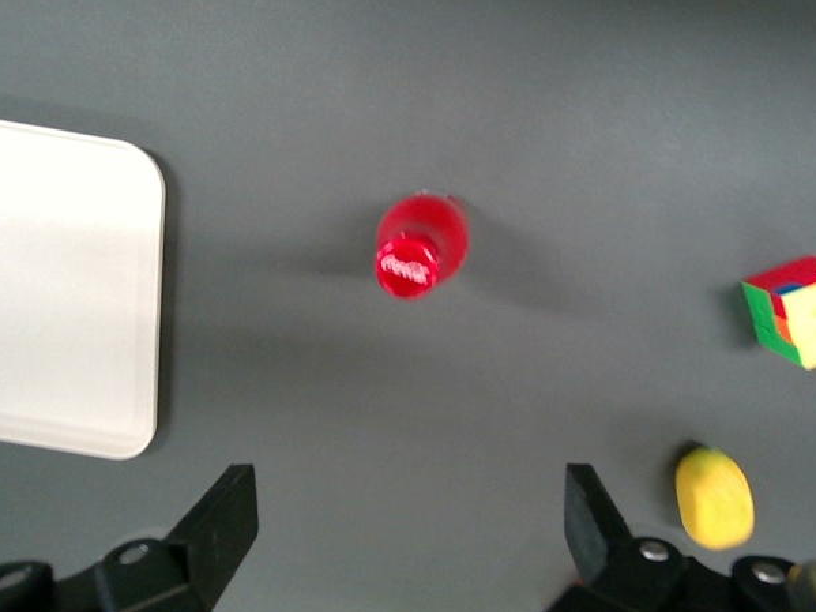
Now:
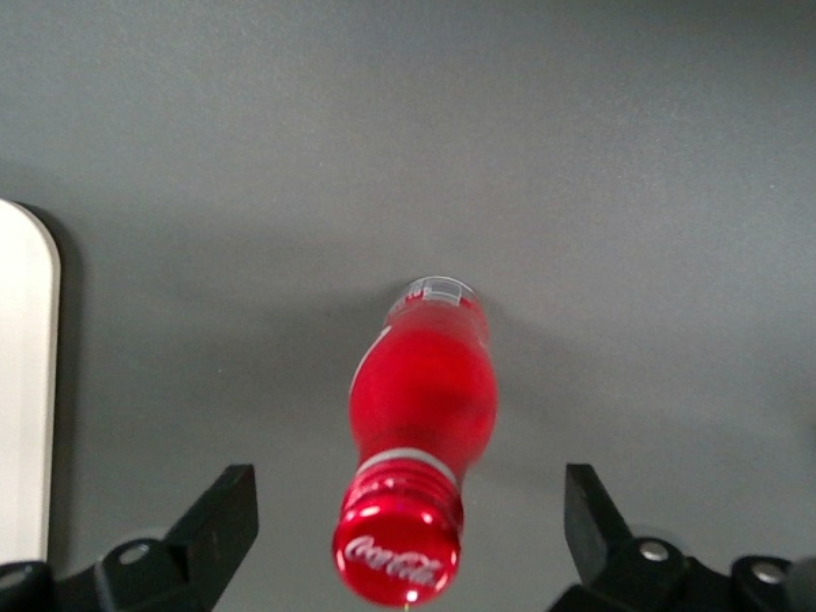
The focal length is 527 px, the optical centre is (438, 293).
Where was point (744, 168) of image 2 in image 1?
[647, 101]
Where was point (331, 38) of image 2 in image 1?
[352, 20]
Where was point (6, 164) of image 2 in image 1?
[126, 118]
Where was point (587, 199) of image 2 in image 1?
[537, 128]
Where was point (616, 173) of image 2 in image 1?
[556, 108]
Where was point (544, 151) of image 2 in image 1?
[504, 95]
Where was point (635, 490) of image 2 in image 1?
[582, 343]
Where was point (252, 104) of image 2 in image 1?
[298, 68]
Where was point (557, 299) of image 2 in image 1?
[519, 201]
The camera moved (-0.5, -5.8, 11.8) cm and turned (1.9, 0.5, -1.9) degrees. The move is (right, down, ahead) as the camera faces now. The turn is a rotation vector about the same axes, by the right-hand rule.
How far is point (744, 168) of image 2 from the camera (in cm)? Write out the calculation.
In image 1: (647, 101)
Lens distortion: small
Corrected for the turn = (647, 101) rotated by (-1.9, -0.5, 1.9) degrees = (645, 128)
Parallax in x = 645 - 744 = -99 px
Pixels from centre = 645 - 438 = 207 px
Depth = (focal length * move right - pixels from centre * move ahead) / parallax = (527 * (-0.5) - 207 * 11.8) / (-99) = (-263.5 - 2442.6) / (-99) = -2706.1 / (-99) = 27.3 cm
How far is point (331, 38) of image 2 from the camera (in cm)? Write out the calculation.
In image 1: (352, 20)
Lens distortion: small
Corrected for the turn = (352, 20) rotated by (-1.9, -0.5, 1.9) degrees = (357, 39)
Parallax in x = 357 - 331 = 26 px
Pixels from centre = 357 - 438 = -81 px
Depth = (focal length * move right - pixels from centre * move ahead) / parallax = (527 * (-0.5) - (-81) * 11.8) / 26 = (-263.5 - (-955.8)) / 26 = 692.3 / 26 = 26.6 cm
